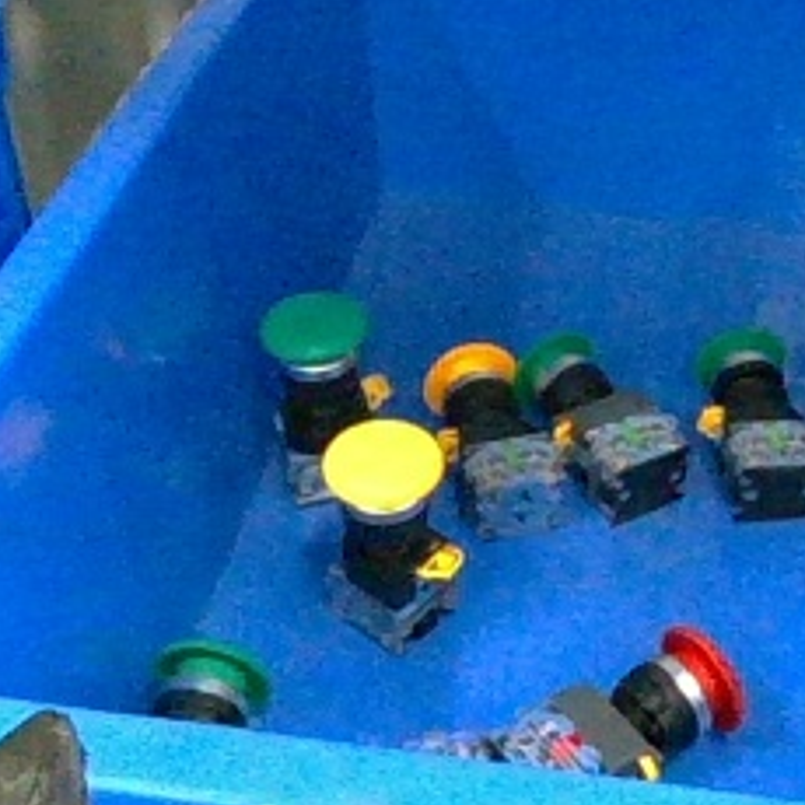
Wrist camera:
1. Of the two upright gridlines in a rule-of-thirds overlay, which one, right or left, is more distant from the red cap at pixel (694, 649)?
left
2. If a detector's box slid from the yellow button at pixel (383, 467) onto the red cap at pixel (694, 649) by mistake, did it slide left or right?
right
